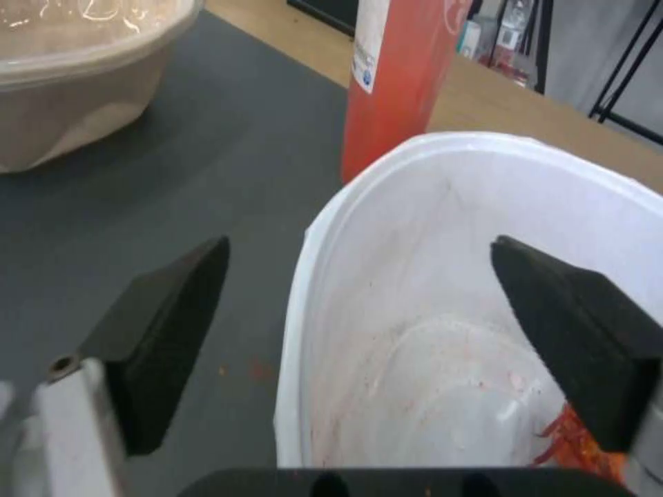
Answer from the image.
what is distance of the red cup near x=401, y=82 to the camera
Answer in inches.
approximately 8.0 inches
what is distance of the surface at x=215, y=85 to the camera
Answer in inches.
approximately 12.9 inches
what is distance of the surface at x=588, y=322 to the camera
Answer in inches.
approximately 3.2 inches
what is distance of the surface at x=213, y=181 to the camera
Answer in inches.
approximately 9.8 inches
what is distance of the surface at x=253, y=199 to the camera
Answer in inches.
approximately 9.7 inches
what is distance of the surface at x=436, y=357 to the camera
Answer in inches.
approximately 7.6 inches
